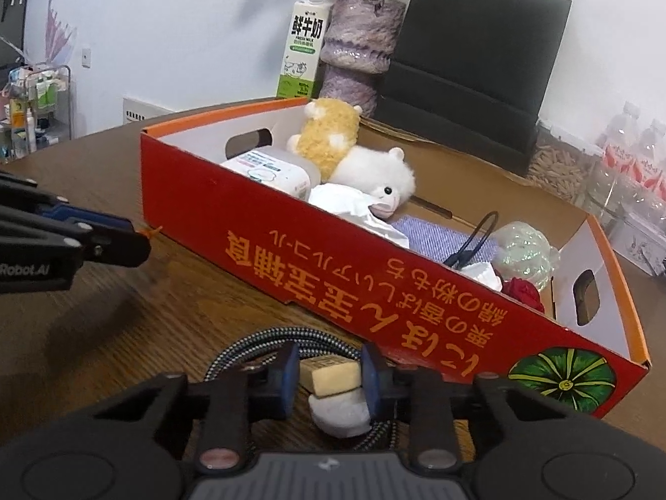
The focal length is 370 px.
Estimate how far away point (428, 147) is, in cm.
35.2
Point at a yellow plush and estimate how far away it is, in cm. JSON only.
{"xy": [328, 137], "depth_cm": 31.6}
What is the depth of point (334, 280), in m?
0.19
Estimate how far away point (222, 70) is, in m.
0.85
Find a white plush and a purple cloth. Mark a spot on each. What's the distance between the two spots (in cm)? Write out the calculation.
White plush: at (383, 175), depth ≈ 31.5 cm
Purple cloth: at (433, 241), depth ≈ 29.6 cm
Difference across the image ≈ 6.9 cm
Depth difference = 31.5 - 29.6 = 1.9 cm
Total distance = √(difference across the image² + depth difference²) = √(6.9² + 1.9²) = 7.2 cm
